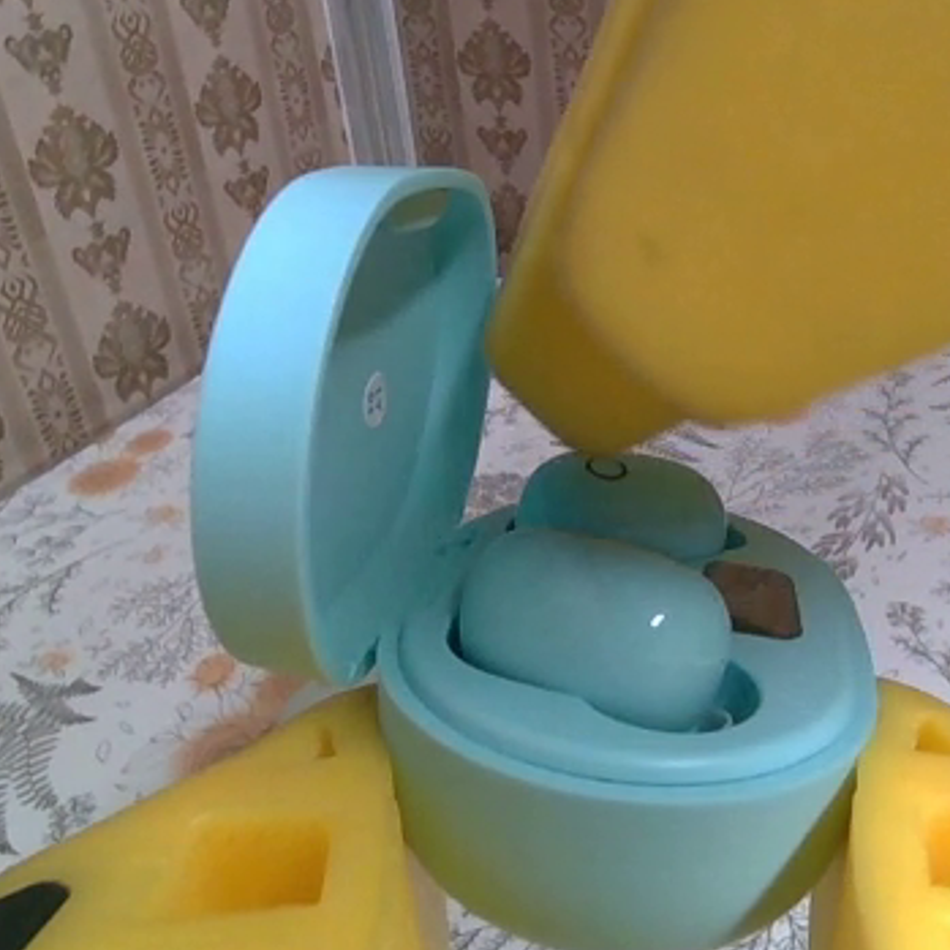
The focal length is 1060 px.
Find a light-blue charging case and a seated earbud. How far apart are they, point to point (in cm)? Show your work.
Light-blue charging case: at (608, 839), depth ~ 6.7 cm
Seated earbud: at (597, 621), depth ~ 7.5 cm
Offset across the image ~ 1.2 cm
Depth offset = 7.5 - 6.7 = 0.8 cm
Straight-line distance = sqrt(offset across the image**2 + depth offset**2) = sqrt(1.2**2 + 0.8**2) = 1.4 cm
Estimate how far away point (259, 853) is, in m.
0.069
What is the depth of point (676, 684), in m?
0.074
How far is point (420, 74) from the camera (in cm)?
90.2
